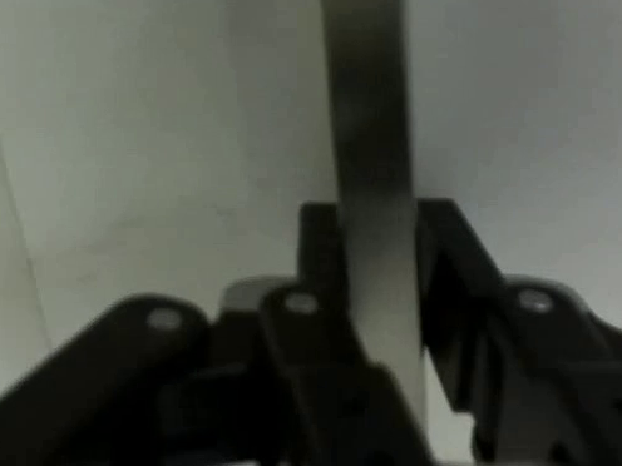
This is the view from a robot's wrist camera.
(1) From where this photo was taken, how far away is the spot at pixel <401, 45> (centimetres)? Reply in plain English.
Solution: Looking through the camera, the spot at pixel <401, 45> is about 14.4 centimeters away.
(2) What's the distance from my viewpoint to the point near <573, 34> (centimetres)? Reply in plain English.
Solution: The distance from the camera to the point near <573, 34> is 16.1 centimeters.
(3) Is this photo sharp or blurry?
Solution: The photo is blurry, with soft edges throughout.
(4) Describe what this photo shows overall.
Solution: A dark mechanical gripper fills the lower part of the view, with a long, flat, greyish strip running between its fingers. Behind them are plain, pale surfaces.
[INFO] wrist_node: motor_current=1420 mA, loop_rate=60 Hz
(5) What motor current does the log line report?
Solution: The log line reports a motor current of 1420 mA.
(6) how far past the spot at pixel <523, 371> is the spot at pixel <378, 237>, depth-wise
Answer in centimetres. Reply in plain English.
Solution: How much farther the spot at pixel <378, 237> is than the spot at pixel <523, 371> from the camera: 4.1 centimeters.
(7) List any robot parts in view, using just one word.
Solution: Gripper
